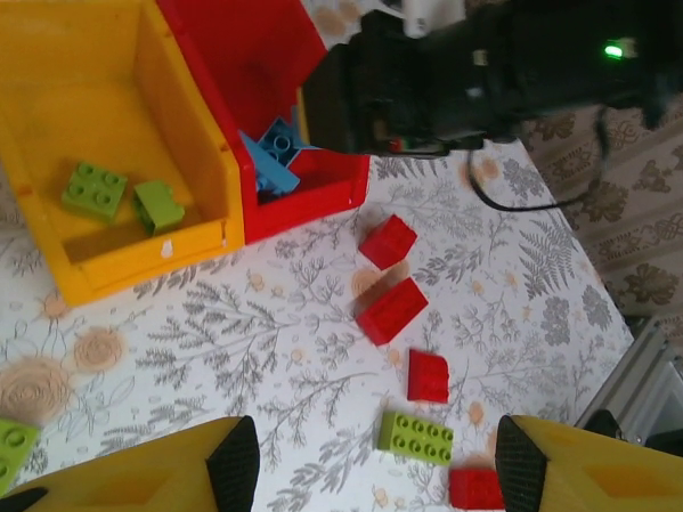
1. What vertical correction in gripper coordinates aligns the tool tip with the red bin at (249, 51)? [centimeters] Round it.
Up: 8 centimeters.
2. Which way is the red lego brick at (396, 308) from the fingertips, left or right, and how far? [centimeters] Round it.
Right: 2 centimeters.
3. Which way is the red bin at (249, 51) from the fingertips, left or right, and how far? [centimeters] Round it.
Left: 11 centimeters.
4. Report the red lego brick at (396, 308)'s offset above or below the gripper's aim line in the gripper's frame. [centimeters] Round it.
Down: 13 centimeters.
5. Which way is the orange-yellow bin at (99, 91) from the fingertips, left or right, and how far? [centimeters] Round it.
Left: 21 centimeters.
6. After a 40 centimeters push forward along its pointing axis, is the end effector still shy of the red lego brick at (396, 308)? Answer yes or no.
No.
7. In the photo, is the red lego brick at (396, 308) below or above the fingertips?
Above.
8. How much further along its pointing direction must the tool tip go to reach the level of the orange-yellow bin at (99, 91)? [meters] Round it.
0.29 meters.
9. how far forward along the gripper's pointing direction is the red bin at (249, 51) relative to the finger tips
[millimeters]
368 millimeters.
